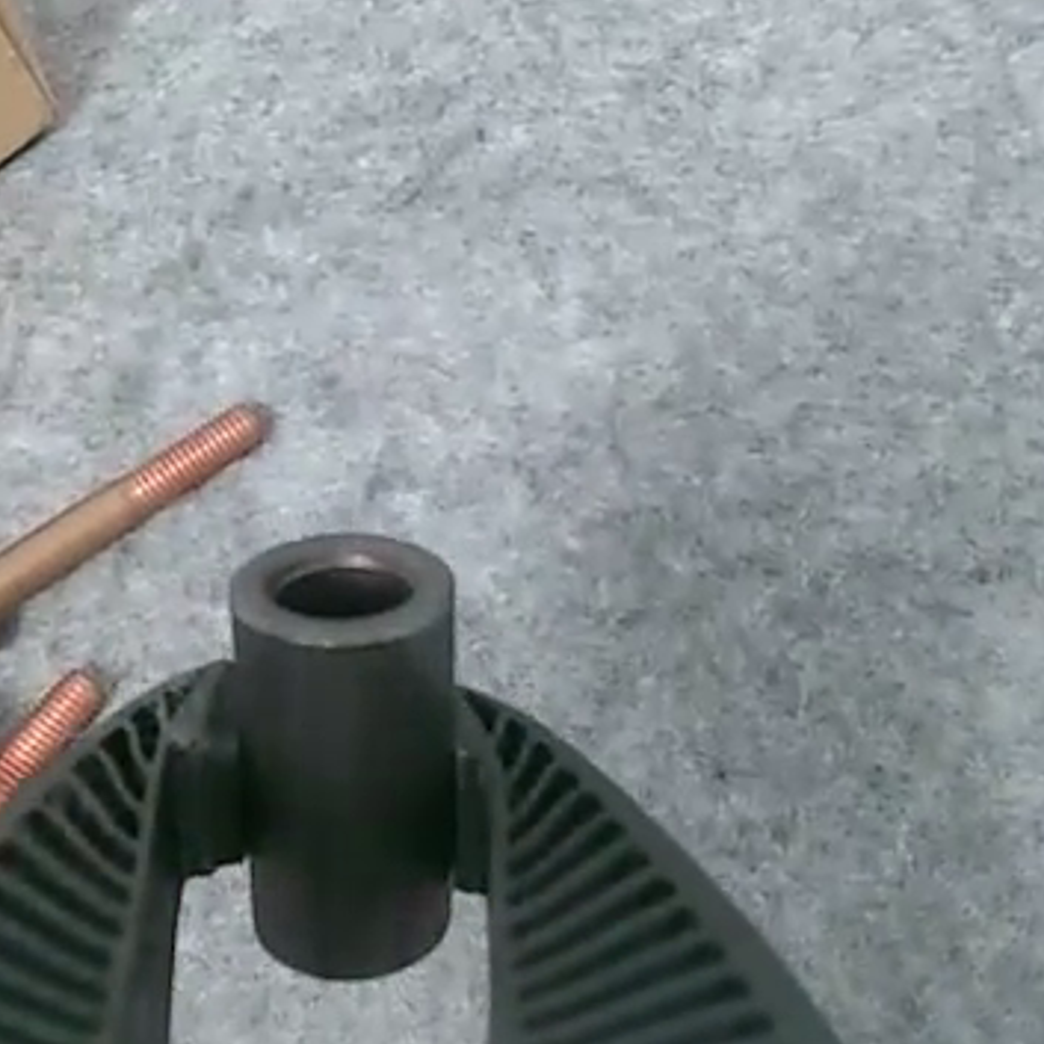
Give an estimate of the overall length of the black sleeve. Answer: The object referred to as the black sleeve is roughly 0.042 metres long.
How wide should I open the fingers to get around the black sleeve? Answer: The physical width of the black sleeve comes out to 0.019 metres.
